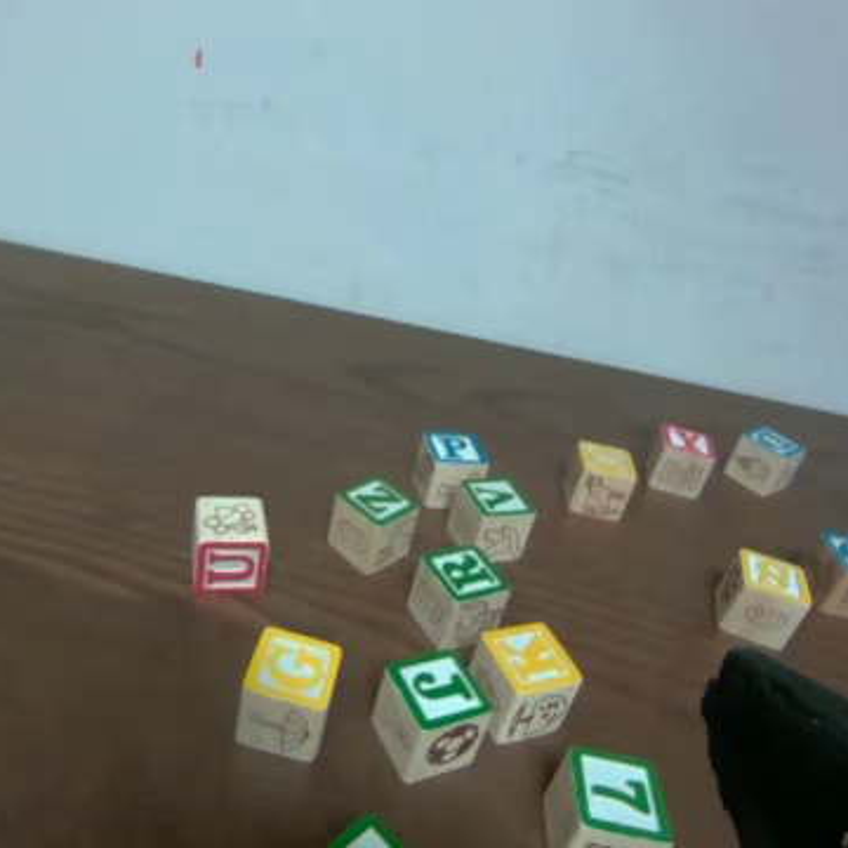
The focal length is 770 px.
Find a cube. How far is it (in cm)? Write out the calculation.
Position in the image: (429, 705)
Edges: (404, 659), (457, 767)
Apparent size = √((457 - 404)² + (767 - 659)²) = 120 px
True size ≈ 4.2 cm
Distance from the camera = focal length · true size / apparent size = 770 · 4.2 / 120 = 26.9 cm
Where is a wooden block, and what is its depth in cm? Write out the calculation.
Position in the image: (371, 528)
Edges: (340, 492), (402, 554)
Apparent size = √((402 - 340)² + (554 - 492)²) = 88 px
True size ≈ 4.2 cm
Distance from the camera = focal length · true size / apparent size = 770 · 4.2 / 88 = 36.8 cm
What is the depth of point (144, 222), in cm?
61.0
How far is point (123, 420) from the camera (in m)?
0.438
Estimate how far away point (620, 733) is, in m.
0.304
